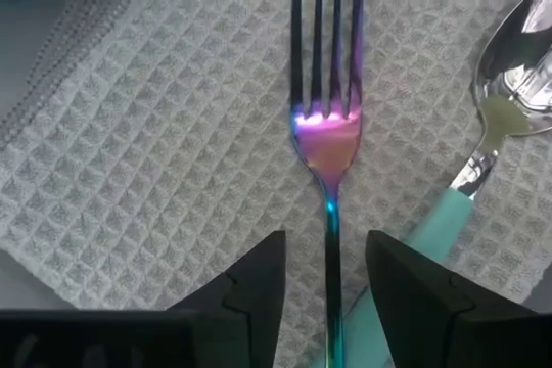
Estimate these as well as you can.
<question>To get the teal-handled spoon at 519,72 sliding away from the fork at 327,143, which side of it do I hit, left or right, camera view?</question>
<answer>Left.</answer>
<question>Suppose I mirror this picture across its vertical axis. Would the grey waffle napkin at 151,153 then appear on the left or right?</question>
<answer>Right.</answer>
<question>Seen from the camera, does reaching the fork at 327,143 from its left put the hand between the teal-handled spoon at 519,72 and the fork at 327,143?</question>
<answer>No.</answer>
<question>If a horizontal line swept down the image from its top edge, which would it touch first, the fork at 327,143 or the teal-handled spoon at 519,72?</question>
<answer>The teal-handled spoon.</answer>
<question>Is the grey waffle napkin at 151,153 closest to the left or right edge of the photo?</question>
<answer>Left.</answer>
